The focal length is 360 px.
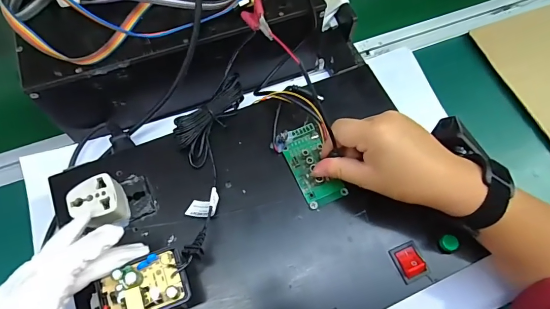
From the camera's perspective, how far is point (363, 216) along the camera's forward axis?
0.338 m

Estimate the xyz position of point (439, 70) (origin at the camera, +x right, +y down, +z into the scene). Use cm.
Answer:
(24.5, -12.5, 53.9)

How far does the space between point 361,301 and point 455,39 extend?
1.284ft

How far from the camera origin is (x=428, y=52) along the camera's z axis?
0.543m

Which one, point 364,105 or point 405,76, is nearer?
point 364,105

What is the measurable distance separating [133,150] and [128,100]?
8.5 cm

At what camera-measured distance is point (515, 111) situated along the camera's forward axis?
1.515 feet

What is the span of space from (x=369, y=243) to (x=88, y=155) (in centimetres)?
31.5

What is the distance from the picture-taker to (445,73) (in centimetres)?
53.4

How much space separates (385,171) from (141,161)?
0.742ft

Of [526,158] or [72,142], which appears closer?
[72,142]

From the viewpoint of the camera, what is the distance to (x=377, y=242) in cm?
32.5

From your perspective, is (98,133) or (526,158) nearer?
(98,133)

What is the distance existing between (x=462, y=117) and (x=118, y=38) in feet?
1.546

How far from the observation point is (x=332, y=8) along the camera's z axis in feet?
1.532

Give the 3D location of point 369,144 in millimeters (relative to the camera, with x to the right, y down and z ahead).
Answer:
(74, -8, 285)

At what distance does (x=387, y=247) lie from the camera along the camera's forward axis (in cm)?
32.4

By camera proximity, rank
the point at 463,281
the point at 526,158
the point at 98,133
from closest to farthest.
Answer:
the point at 463,281, the point at 98,133, the point at 526,158

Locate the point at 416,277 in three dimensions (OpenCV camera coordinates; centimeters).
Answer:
(12.3, 10.8, 31.5)

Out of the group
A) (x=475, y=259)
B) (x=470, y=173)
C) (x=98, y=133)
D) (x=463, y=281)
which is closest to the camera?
(x=470, y=173)

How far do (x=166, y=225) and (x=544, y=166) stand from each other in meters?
0.449

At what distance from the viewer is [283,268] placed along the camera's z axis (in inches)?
12.35

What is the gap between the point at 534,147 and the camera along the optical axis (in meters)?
0.450
